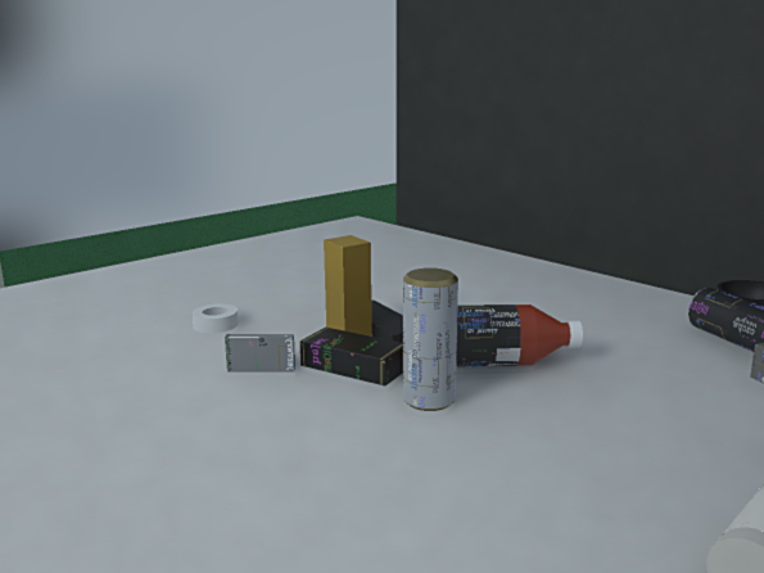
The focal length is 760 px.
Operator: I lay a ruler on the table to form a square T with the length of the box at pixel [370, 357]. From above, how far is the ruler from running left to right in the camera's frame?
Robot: 59°
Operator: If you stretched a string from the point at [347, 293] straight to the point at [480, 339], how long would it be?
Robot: 173 mm
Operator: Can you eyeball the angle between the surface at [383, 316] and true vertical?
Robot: 90°
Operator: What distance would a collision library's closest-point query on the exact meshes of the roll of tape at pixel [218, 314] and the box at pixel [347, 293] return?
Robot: 123 mm
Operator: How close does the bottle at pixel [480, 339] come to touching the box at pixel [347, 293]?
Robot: 68 mm
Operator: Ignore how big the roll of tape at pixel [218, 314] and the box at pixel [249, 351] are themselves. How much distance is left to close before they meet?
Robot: 117 mm
